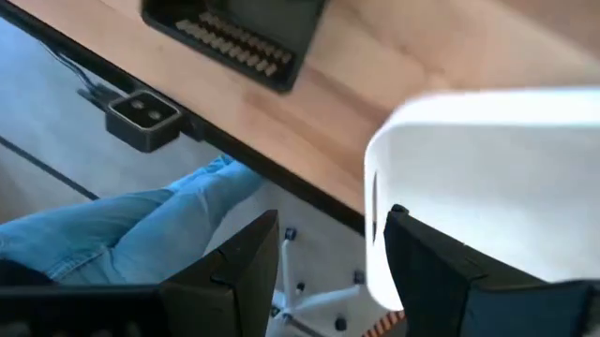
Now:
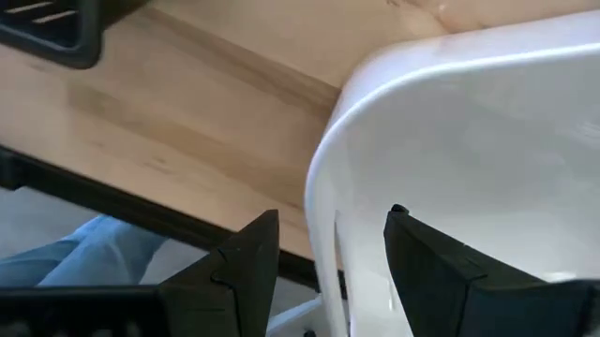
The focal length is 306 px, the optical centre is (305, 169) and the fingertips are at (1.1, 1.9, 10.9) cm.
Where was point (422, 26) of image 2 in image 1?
[440, 84]
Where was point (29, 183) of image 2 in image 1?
[208, 140]
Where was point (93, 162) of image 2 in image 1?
[245, 132]
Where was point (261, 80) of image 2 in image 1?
[348, 99]
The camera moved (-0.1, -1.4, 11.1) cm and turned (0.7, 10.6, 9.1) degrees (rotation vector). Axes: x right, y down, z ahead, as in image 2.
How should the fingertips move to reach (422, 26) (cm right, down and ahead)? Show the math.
Match in image 1: (440, 84)
Lens distortion: small
Corrected for the turn = (440, 84) rotated by (-0.7, -10.6, -9.1) degrees = (363, 78)
Disparity in x = 363 - 422 = -59 px
Pixels from centre = 363 - 305 = 58 px
Depth = (focal length * move right - pixels from centre * move ahead) / disparity = (306 * (-0.1) - 58 * 11.1) / (-59) = (-30.6 - 643.8) / (-59) = -674.4 / (-59) = 11.4 cm
Right of the camera = (x - centre x) * depth / focal length = (422 - 305) * 11.4 / 306 = 4.4 cm
Down from the camera = (y - centre y) * depth / focal length = (26 - 169) * 11.4 / 306 = -5.3 cm
Offset = (right, down, depth) - fingertips = (4.4, -5.3, 11.4) - (1.1, 1.9, 10.9) = (3.3, -7.2, 0.5) cm
Would the fingertips close on that exact spot? no
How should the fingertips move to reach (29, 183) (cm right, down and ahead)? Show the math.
Match in image 1: (208, 140)
Lens distortion: small
Corrected for the turn = (208, 140) rotated by (-0.7, -10.6, -9.1) degrees = (138, 163)
Disparity in x = 138 - 29 = 109 px
Pixels from centre = 138 - 305 = -167 px
Depth = (focal length * move right - pixels from centre * move ahead) / disparity = (306 * (-0.1) - (-167) * 11.1) / 109 = (-30.6 - (-1853.7)) / 109 = 1823.1 / 109 = 16.7 cm
Right of the camera: about -15.3 cm
Down from the camera: about 0.8 cm
Offset = (right, down, depth) - fingertips = (-15.3, 0.8, 16.7) - (1.1, 1.9, 10.9) = (-16.4, -1.1, 5.8) cm
Would the fingertips close on that exact spot? no
